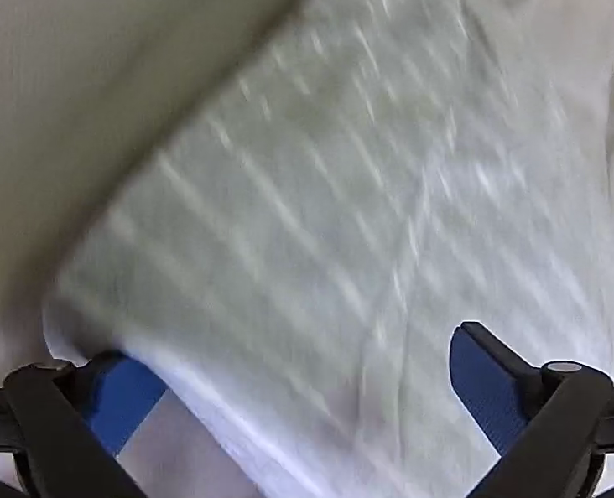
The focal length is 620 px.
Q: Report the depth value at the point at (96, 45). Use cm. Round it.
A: about 16 centimeters
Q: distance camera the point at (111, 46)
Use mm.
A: about 166 millimeters
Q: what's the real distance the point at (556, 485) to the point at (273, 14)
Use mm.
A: about 189 millimeters
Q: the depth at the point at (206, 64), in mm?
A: about 185 millimeters
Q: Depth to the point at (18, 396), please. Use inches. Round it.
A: about 3 inches
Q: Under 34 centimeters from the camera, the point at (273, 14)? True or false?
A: true
